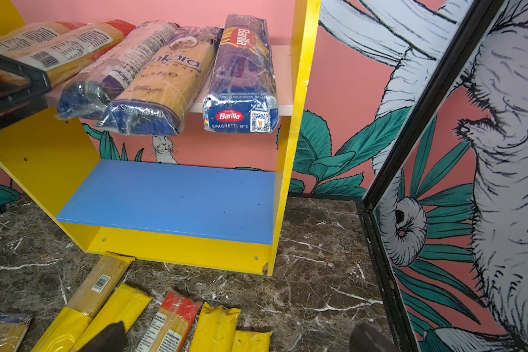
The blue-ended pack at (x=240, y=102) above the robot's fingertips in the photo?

Yes.

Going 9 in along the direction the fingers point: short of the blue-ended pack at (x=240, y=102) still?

No.

